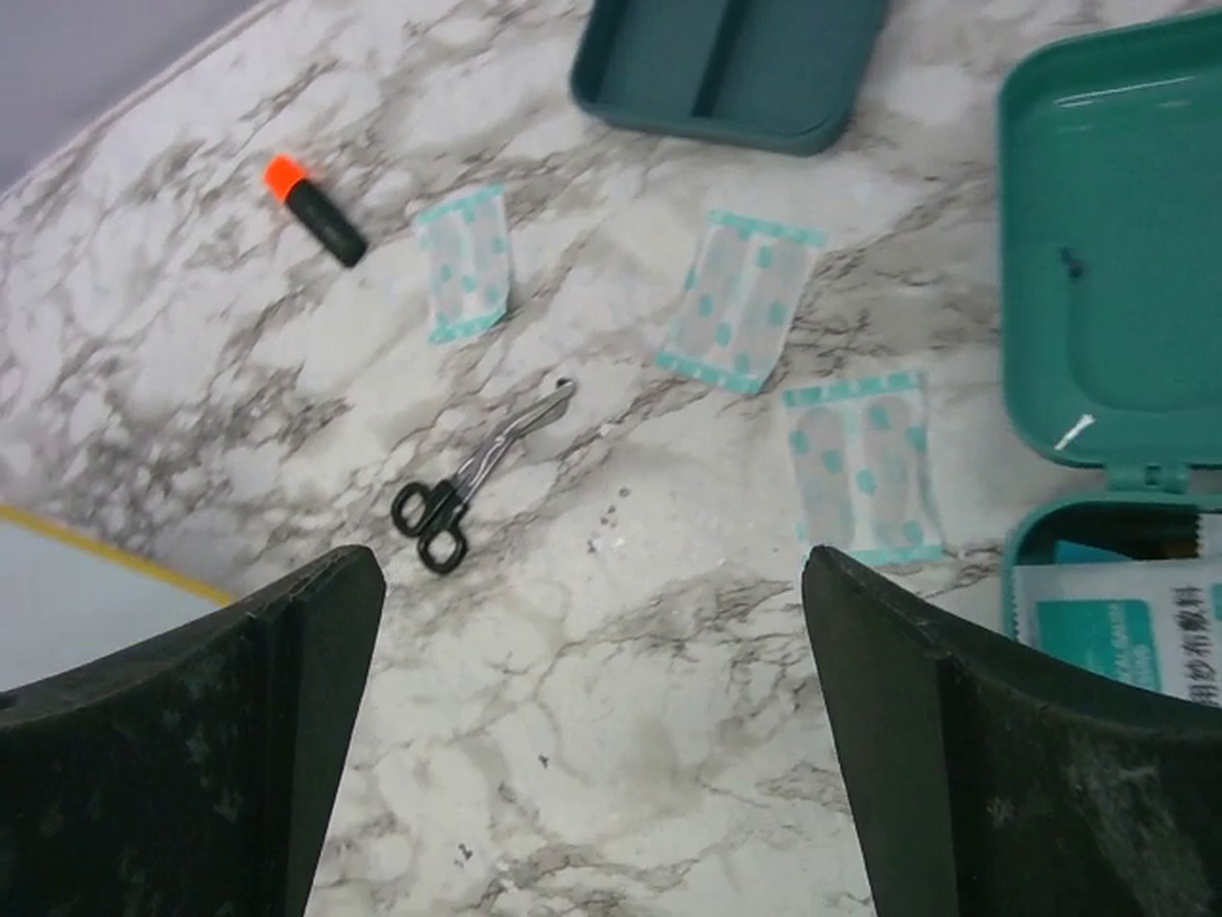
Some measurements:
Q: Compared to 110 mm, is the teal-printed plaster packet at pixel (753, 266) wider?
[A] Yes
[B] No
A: [B]
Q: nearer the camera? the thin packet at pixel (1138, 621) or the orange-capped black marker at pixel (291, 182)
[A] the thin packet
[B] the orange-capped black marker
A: [A]
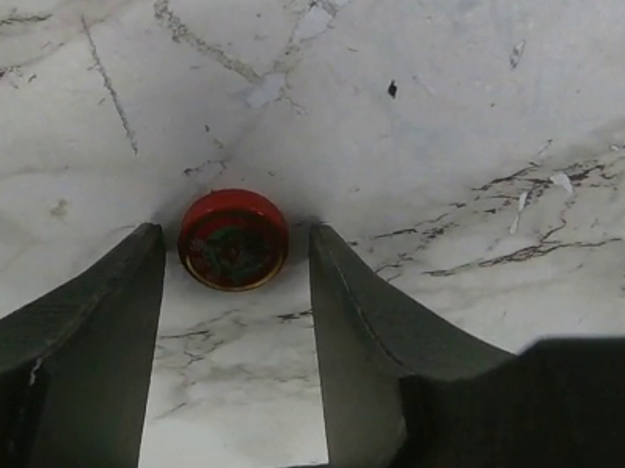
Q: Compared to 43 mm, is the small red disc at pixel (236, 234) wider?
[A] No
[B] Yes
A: [A]
